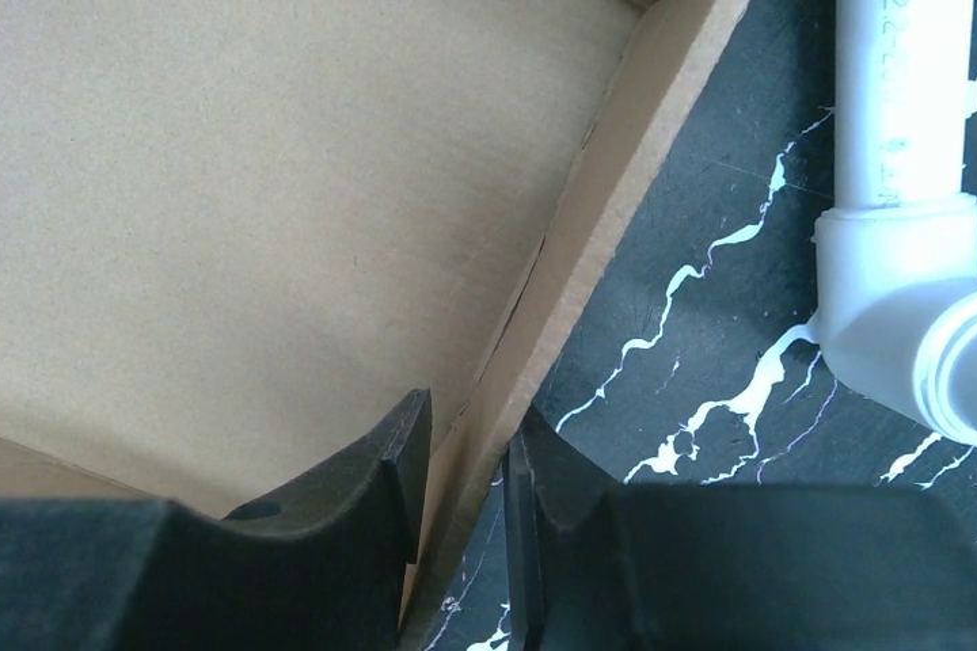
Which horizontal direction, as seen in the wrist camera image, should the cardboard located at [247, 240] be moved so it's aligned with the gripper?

Right.

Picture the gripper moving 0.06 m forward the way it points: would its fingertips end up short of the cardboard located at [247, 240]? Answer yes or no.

No.

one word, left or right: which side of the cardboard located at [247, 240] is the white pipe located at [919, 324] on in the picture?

Right.

